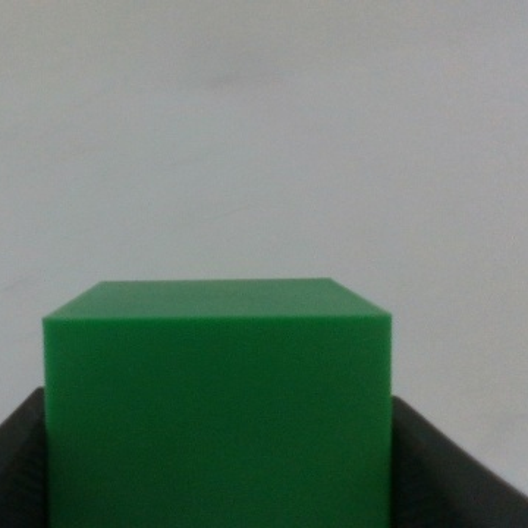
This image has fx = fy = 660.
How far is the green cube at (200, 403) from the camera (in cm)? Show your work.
Real span: about 5.2 cm
Edge pixels: (46, 403), (389, 403)
Apparent span = 389 - 46 = 343 px
Distance = focal length * real span / apparent span = 660 * 5.2 / 343 = 10.0 cm
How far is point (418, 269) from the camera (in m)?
0.270
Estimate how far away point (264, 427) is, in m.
0.098
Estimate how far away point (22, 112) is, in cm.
28.1
